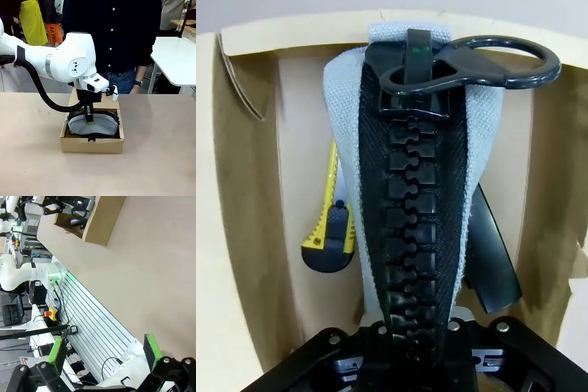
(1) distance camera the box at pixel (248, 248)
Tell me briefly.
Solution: I'd say 15.6 cm.
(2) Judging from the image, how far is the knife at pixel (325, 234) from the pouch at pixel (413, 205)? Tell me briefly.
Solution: About 14.5 cm apart.
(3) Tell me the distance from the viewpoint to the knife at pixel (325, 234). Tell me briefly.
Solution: The knife at pixel (325, 234) sits about 21.4 cm away.
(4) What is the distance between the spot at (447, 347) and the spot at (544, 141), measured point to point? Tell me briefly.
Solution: It comes to 15.9 cm.
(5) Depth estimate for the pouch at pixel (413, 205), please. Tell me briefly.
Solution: It's roughly 8.1 cm from the lens.
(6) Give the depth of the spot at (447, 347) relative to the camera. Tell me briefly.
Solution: Estimated at 9.0 cm.
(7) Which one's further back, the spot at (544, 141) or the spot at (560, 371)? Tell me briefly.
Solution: My answer is the spot at (544, 141).
